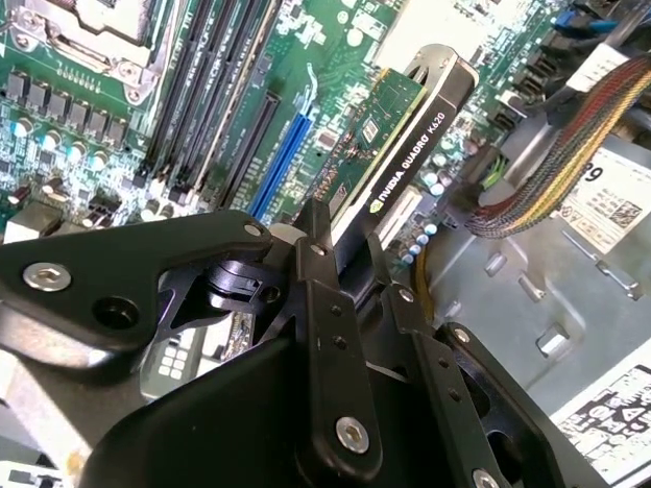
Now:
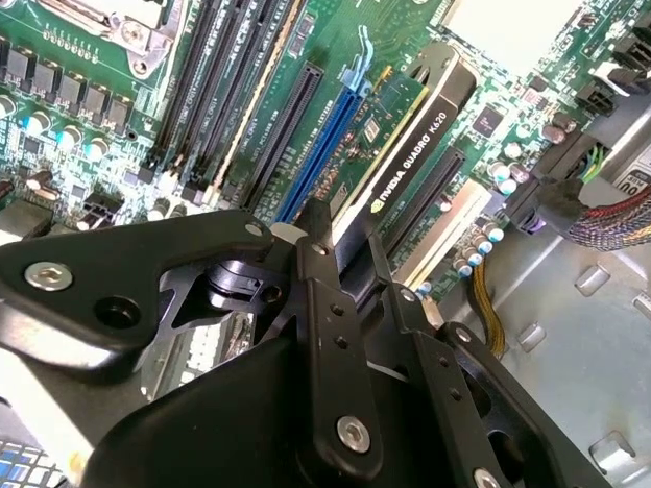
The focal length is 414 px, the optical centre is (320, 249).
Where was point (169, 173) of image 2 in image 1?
[158, 180]
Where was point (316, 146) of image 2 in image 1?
[277, 157]
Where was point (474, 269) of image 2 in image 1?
[415, 257]
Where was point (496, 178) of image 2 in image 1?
[426, 182]
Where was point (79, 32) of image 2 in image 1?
[86, 70]
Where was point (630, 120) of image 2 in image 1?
[532, 135]
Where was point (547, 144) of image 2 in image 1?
[467, 154]
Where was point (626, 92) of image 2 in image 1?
[524, 114]
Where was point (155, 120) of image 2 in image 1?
[147, 137]
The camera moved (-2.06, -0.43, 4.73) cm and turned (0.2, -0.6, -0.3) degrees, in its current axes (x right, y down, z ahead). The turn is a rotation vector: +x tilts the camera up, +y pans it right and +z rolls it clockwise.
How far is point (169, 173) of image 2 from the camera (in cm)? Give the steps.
In image 1: (158, 180)
Lens distortion: small
Corrected for the turn = (158, 180) rotated by (-0.2, 0.6, 0.3) degrees = (163, 181)
Shift in y = 181 − 173 = 8 px, too small to triangulate
Estimated depth ≈ 19.0 cm
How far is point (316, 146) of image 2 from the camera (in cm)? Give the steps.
In image 1: (277, 157)
Lens distortion: small
Corrected for the turn = (277, 157) rotated by (-0.2, 0.6, 0.3) degrees = (282, 158)
Shift in x = 282 − 316 = -34 px
Pixels from centre = 282 − 320 = -38 px
Depth = (focal length × move right − pixels from centre × move ahead) / shift = (414 × (-2.06) − (-38) × 4.73) / (-34) = (-852.84 − (-179.74)) / (-34) = -673.1 / (-34) = 19.8 cm
